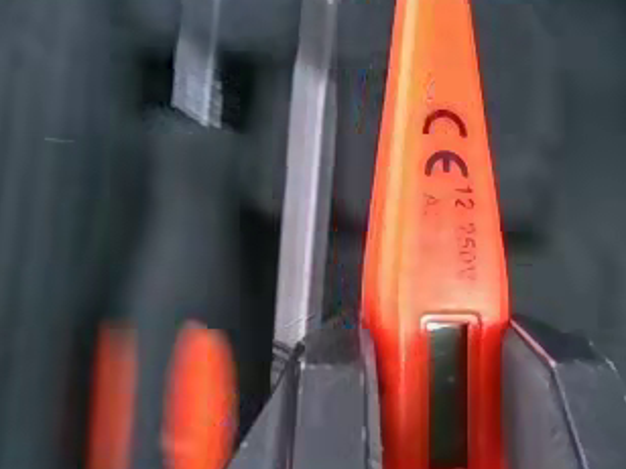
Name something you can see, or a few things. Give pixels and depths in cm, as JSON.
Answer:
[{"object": "tester pen", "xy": [431, 319], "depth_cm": 8.8}]

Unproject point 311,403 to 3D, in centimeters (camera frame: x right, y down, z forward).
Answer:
(0.0, 1.6, 7.6)

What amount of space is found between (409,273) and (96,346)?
0.07m

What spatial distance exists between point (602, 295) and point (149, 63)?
99 mm

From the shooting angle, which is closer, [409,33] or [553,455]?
[553,455]

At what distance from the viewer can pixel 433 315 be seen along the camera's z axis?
8.8 centimetres

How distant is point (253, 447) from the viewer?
7.3 centimetres

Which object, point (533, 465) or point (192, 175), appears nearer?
point (533, 465)

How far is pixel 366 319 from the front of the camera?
3.69 inches

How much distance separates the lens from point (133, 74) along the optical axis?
6.15 inches

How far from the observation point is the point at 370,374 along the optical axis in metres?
0.08

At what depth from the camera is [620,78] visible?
168 millimetres

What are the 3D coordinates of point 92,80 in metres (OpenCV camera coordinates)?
(-0.040, -0.028, 0.151)

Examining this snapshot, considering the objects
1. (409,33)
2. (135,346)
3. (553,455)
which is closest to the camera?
(553,455)

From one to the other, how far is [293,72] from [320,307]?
4.6 centimetres

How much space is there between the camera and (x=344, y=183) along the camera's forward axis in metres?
0.15

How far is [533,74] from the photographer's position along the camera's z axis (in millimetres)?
152

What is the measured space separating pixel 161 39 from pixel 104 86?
0.051 feet
